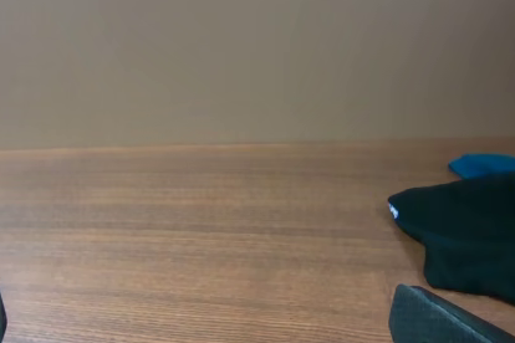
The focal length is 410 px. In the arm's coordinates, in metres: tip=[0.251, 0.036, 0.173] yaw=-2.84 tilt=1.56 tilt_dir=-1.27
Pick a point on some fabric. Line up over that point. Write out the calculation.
Fabric: at (510, 229)
Going straight down, the gripper lands: below the image
Offset right in the image ≈ 0.255 m
Offset up in the image ≈ 0.225 m
Image right, in the arm's axes = (cos(yaw), sin(yaw)) = (cos(-2.84), sin(-2.84)) = (-0.955, -0.297)
Image up, in the arm's axes = (-sin(yaw), cos(yaw)) = (0.297, -0.955)
Move = offset right · image right + offset up · image up = 0.255 · (-0.955, -0.297) + 0.225 · (0.297, -0.955) = (-0.177, -0.291) m
New position = tip + move = (0.251, 0.036) + (-0.177, -0.291) = (0.074, -0.255) m
Length of the move = √((-0.177)² + (-0.291)²) = 0.341 m
Lined up to begin with (within 0.02 m)? 0.341 ≥ 0.02, so no
